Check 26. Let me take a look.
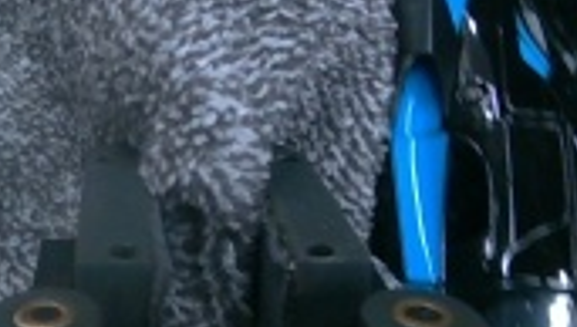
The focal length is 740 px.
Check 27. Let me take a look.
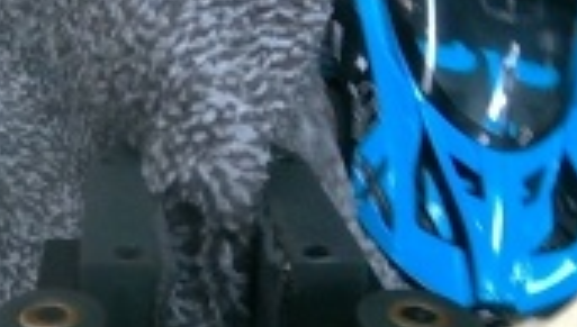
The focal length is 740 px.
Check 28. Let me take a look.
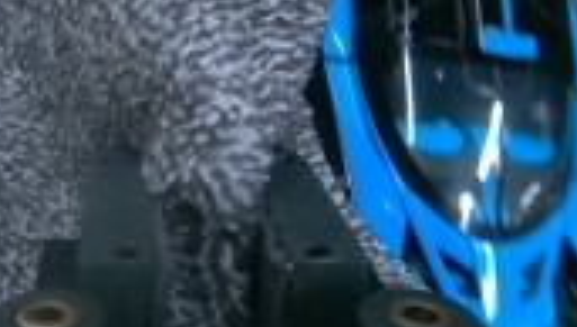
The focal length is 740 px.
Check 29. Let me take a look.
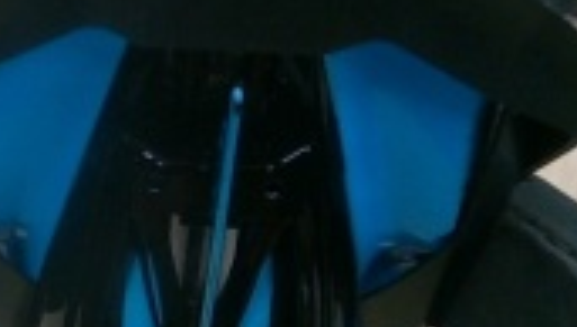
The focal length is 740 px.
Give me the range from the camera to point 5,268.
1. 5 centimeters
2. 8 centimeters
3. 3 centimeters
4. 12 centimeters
2
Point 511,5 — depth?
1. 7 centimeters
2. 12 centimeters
1
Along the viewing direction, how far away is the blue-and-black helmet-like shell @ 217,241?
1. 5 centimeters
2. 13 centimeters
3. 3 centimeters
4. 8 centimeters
4
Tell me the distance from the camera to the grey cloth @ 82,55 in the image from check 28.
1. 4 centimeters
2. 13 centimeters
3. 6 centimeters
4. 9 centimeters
4
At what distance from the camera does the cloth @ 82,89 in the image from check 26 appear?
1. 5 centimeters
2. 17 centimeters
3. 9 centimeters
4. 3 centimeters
3
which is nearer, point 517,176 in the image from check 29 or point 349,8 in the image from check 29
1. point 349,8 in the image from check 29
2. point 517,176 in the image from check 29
1
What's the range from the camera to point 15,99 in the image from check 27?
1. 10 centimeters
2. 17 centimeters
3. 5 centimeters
1
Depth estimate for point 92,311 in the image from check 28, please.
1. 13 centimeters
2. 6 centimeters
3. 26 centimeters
2
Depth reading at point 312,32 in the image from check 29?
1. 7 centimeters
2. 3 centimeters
1
